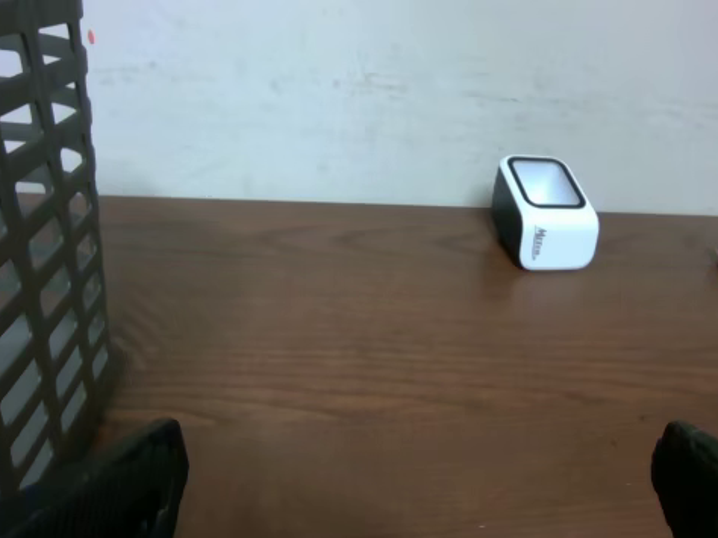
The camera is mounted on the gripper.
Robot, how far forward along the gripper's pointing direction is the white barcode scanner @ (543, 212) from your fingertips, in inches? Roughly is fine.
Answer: It's 16 inches.
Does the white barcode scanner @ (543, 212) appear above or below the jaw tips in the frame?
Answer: In the frame, the white barcode scanner @ (543, 212) is above the jaw tips.
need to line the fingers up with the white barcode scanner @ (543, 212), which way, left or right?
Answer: My answer: right.
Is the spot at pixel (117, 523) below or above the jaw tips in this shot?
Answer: The spot at pixel (117, 523) appears below the jaw tips in the shot.
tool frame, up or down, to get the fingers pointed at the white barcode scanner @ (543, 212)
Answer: The gripper should go down.
